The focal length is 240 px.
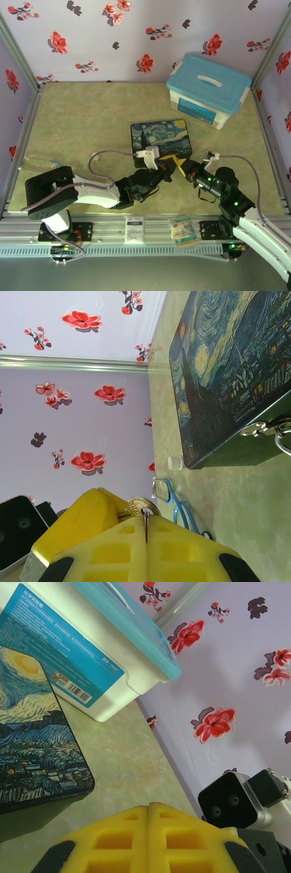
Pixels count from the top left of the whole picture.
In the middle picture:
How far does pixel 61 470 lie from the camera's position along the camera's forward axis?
2.619 feet

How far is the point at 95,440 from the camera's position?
0.85 m

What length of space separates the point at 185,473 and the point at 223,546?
451 millimetres

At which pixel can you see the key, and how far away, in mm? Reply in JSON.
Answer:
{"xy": [141, 505], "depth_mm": 104}

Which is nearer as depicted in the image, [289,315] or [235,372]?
[289,315]

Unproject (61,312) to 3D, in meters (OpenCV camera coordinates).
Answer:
(-0.249, -0.368, 0.691)

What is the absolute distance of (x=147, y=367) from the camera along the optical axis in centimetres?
95.2

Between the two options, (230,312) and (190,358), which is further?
(190,358)

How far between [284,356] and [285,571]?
21.9 centimetres

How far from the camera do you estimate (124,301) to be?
66.7cm

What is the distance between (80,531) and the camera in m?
0.10

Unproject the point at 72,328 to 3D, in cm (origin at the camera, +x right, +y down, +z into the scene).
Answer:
(-23.6, -34.7, 75.5)

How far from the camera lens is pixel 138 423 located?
90.3 centimetres

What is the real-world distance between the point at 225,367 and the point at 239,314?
3.8cm

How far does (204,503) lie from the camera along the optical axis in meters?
0.42

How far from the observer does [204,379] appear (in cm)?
22.7

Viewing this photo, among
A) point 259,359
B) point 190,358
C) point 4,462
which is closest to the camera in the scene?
point 259,359

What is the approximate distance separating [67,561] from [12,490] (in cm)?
81.4

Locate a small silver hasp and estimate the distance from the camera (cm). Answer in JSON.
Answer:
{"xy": [262, 429], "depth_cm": 16.7}
